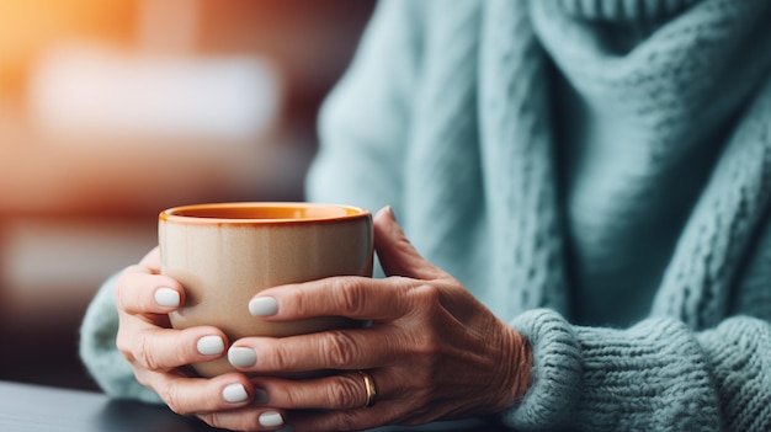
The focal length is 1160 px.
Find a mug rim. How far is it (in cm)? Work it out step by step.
Position in the image: (261, 204)
Opposite edges: (158, 217), (370, 212)
Span in pixels = sqrt((370 - 158)**2 + (217 - 212)**2) = 212 px
Physical span ~ 9.2 cm
Depth = focal length * physical span / span in pixels = 1160 * 9.2 / 212 = 50.3 cm
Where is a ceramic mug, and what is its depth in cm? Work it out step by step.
Position in the image: (256, 261)
Opposite edges: (163, 273), (372, 239)
Span in pixels = sqrt((372 - 163)**2 + (273 - 239)**2) = 212 px
Physical span ~ 8.8 cm
Depth = focal length * physical span / span in pixels = 1160 * 8.8 / 212 = 48.2 cm
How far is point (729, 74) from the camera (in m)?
0.750
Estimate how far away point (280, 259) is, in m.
0.477
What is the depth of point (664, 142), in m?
0.756
